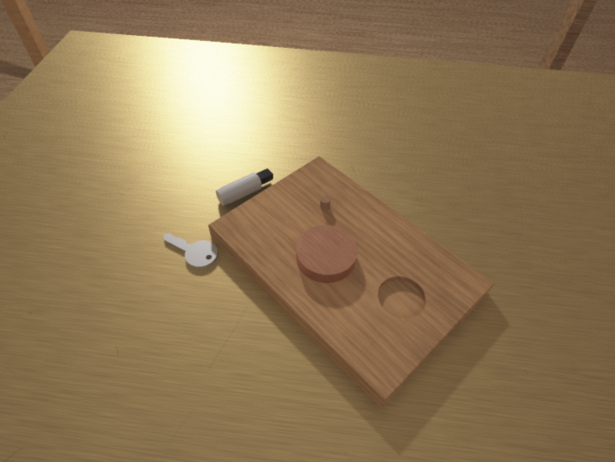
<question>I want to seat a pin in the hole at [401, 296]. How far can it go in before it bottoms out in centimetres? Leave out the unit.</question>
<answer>0.5</answer>
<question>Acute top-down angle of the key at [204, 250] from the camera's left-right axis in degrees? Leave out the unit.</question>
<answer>38</answer>
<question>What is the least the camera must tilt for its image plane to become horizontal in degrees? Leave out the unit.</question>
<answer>39</answer>
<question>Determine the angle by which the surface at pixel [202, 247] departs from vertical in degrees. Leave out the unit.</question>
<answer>90</answer>
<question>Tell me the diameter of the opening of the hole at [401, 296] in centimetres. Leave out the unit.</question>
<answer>2.9</answer>
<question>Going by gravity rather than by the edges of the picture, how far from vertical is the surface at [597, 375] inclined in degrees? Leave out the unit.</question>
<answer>90</answer>
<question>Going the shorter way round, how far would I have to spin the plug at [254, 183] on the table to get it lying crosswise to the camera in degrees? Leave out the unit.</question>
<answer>36</answer>
